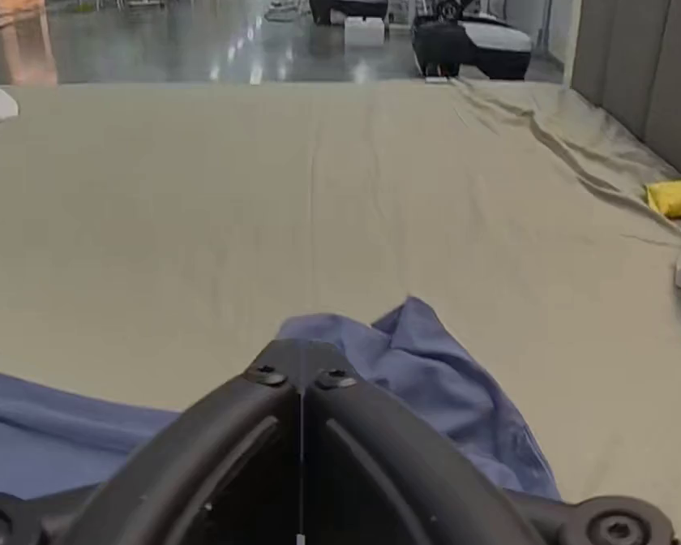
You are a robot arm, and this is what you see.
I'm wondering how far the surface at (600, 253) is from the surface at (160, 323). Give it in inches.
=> 18.8
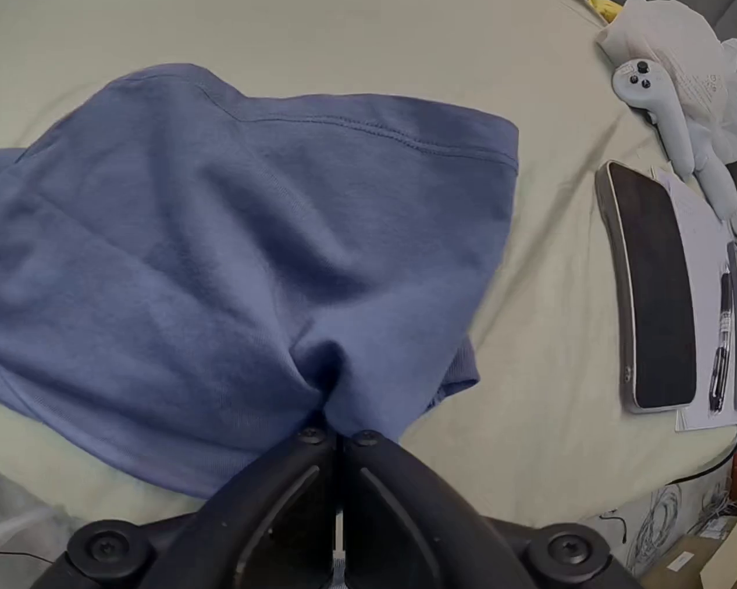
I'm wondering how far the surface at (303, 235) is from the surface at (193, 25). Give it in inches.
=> 8.3
